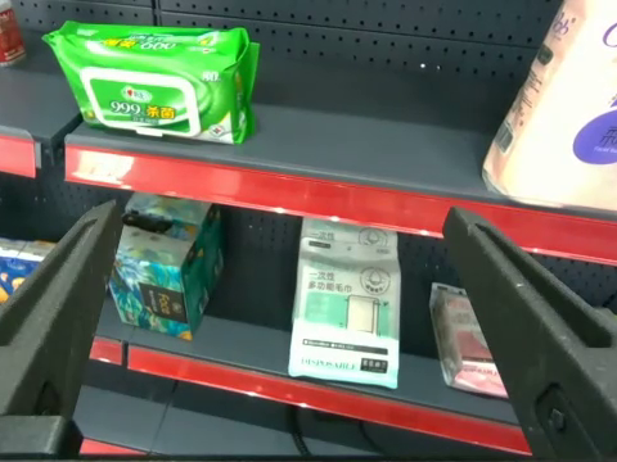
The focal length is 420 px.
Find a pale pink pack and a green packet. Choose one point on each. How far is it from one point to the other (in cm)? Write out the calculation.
Pale pink pack: pixel (579, 148), depth: about 34.9 cm
Green packet: pixel (161, 78), depth: about 37.7 cm
Gap across the image: about 35.8 cm
Depth gap = 37.7 - 34.9 = 2.8 cm
Straight-line distance = sqrt(gap across the image^2 + depth gap^2) = sqrt(35.8^2 + 2.8^2) = 35.9 cm
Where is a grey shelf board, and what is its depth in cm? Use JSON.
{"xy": [13, 102], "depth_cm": 46.9}
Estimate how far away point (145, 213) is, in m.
0.636
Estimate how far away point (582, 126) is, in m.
0.338
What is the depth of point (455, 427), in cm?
64.7
